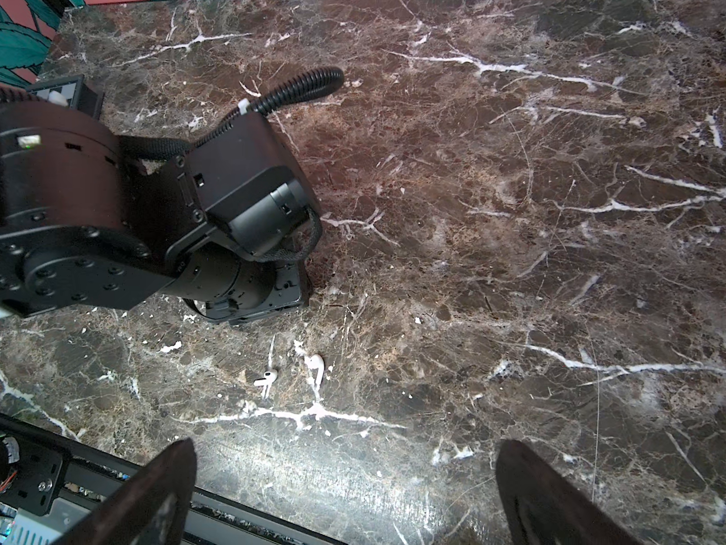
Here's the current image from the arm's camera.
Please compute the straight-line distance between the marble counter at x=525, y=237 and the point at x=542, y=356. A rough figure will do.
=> 13 cm.
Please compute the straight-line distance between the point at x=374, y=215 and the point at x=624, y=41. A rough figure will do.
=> 37 cm.
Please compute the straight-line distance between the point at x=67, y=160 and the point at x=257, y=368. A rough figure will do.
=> 29 cm.
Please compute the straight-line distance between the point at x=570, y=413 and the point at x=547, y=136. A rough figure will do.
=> 30 cm.
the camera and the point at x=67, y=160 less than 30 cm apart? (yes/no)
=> Yes.
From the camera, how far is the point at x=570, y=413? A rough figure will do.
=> 32 cm.
